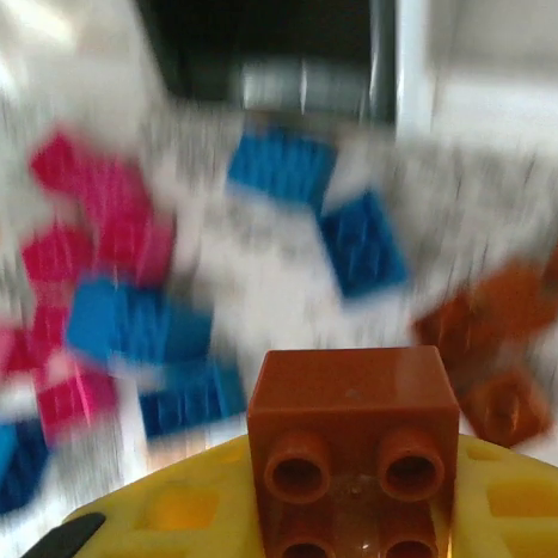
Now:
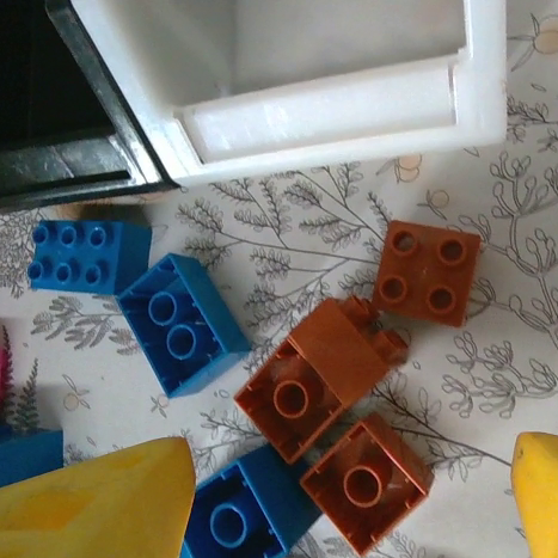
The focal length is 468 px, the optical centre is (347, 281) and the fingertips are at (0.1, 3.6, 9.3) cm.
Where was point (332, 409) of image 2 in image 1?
[483, 350]
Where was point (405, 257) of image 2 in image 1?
out of view
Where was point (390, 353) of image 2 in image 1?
[545, 318]
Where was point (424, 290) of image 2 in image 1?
out of view
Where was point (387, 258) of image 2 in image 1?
out of view
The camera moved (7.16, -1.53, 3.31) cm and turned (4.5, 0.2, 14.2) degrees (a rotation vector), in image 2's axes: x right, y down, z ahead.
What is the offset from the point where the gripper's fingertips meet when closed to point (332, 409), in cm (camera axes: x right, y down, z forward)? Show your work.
Same point in image 1: (483, 350)
Lens distortion: small
Corrected for the turn = (483, 350) rotated by (-4.5, -0.2, -14.2) degrees = (500, 352)
Shift in x = 500 - 332 = 168 px
Pixels from centre = 500 - 347 = 153 px
Depth = (focal length * move right - pixels from centre * move ahead) / shift = (468 * 7.16 - 153 * 3.31) / 168 = (3350.88 - 506.43) / 168 = 2844.45 / 168 = 16.9 cm
Right of the camera = (x - centre x) * depth / focal length = (332 - 347) * 16.9 / 468 = -0.5 cm
Down from the camera = (y - centre y) * depth / focal length = (409 - 281) * 16.9 / 468 = 4.6 cm
Offset = (right, down, depth) - fingertips = (-0.5, 4.6, 16.9) - (0.1, 3.6, 9.3) = (-0.6, 1.0, 7.6) cm
If I closed now, would that point be between the fingertips? no
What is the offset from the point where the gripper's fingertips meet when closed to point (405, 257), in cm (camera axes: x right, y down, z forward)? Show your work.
Same point in image 1: out of view, so can't triangulate
Depth: about 15.6 cm
Right of the camera = (x - centre x) * depth / focal length = (405 - 347) * 15.6 / 468 = 1.9 cm
Down from the camera = (y - centre y) * depth / focal length = (257 - 281) * 15.6 / 468 = -0.8 cm
Offset = (right, down, depth) - fingertips = (1.9, -0.8, 15.6) - (0.1, 3.6, 9.3) = (1.8, -4.4, 6.3) cm
If I closed now, would that point be between the fingertips? no
